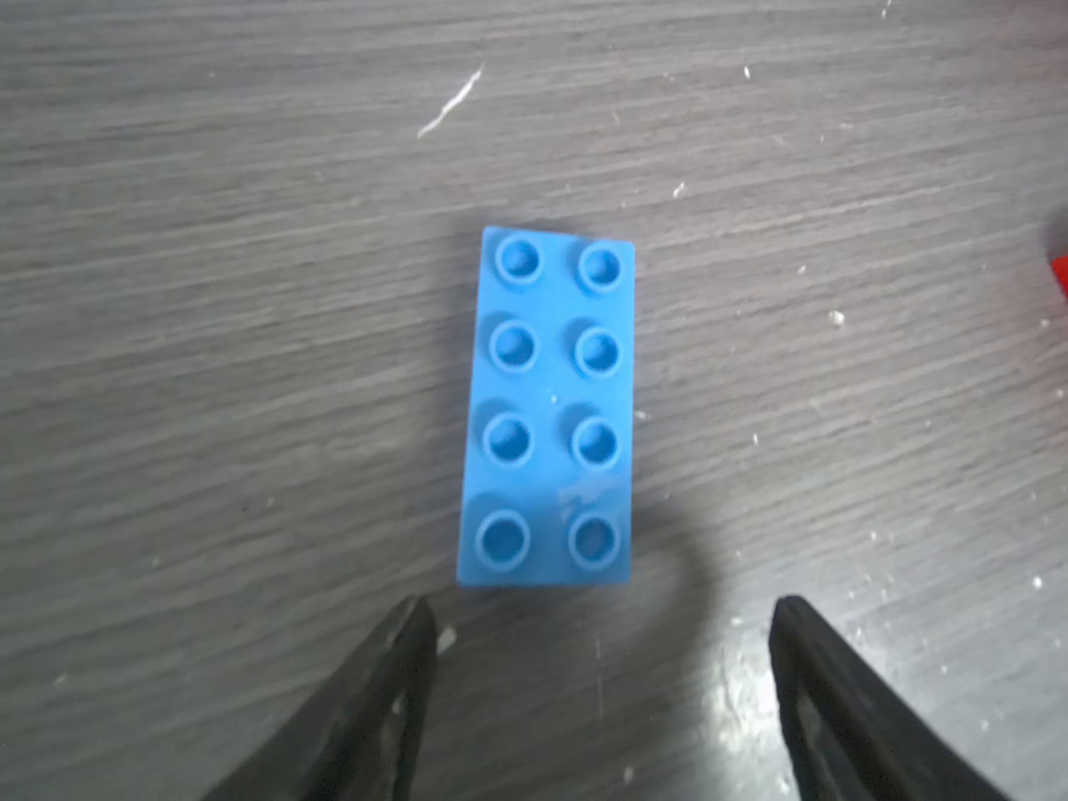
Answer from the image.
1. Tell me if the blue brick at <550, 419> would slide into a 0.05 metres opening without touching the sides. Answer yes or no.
yes
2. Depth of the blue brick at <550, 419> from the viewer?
The depth of the blue brick at <550, 419> is 0.092 metres.
